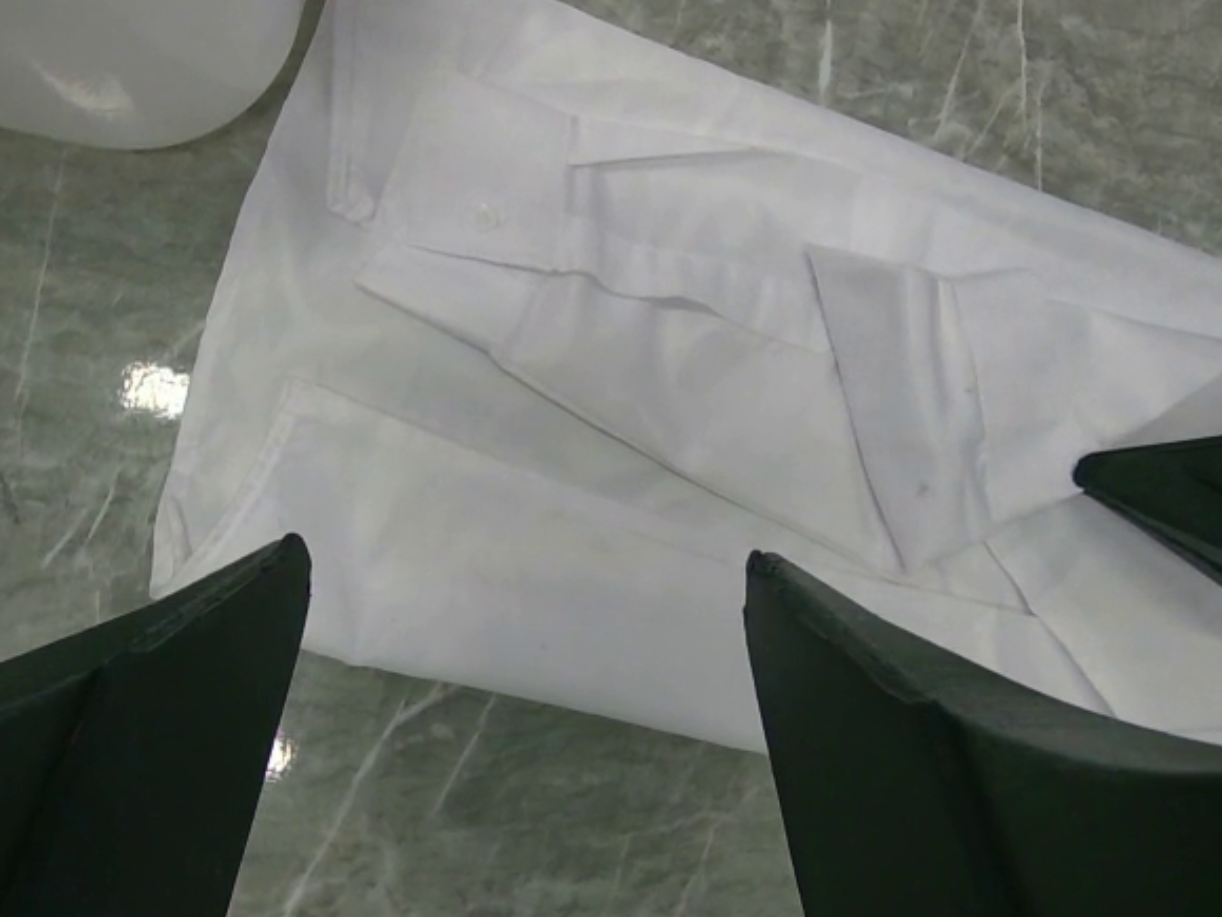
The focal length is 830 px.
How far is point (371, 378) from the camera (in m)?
0.291
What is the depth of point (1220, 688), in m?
0.369
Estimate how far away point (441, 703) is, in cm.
30.4
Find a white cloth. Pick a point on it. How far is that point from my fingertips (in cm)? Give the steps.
Where the fingertips would meet: pixel (524, 565), depth ≈ 14.9 cm
White cloth: pixel (586, 319), depth ≈ 31.0 cm
Ahead = object depth - fingertip depth = 31.0 - 14.9 = 16.1 cm
Right of the fingertips ≈ 1.7 cm
Down from the fingertips ≈ -7.3 cm
Straight-line distance = √(ahead² + right² + down²) = √(16.1² + 1.7² + (-7.3)²) = 17.8 cm
